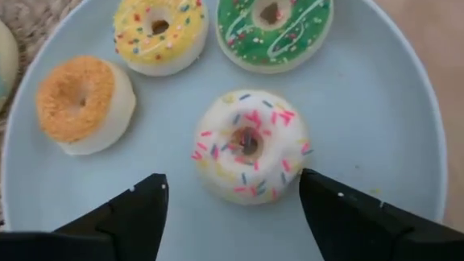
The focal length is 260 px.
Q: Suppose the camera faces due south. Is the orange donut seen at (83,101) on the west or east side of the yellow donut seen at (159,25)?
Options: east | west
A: east
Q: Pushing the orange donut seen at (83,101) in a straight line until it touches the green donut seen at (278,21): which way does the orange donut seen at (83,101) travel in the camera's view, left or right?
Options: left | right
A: right
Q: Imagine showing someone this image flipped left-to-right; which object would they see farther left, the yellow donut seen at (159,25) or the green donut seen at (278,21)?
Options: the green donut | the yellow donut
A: the green donut
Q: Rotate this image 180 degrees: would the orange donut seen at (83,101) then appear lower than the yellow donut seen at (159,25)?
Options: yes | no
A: no
